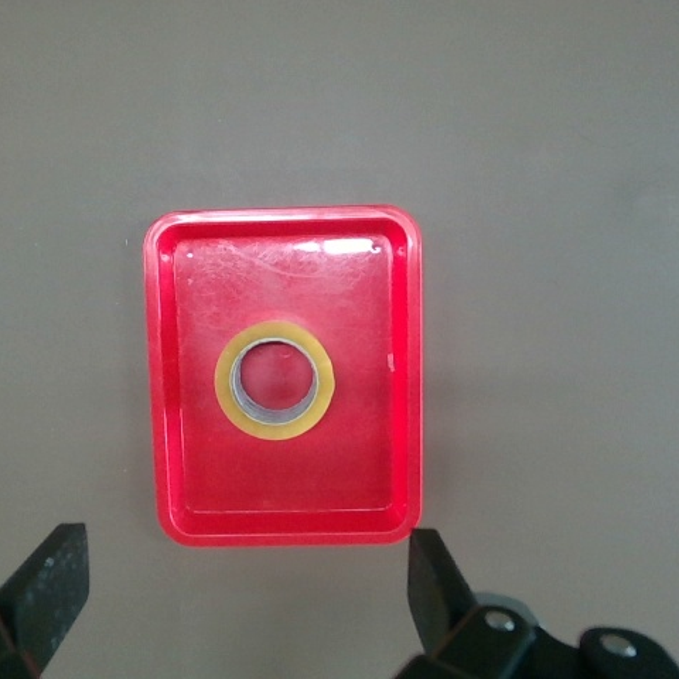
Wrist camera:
The tray has a width of 0.265 m.
The camera sees the tape at a depth of 0.524 m.
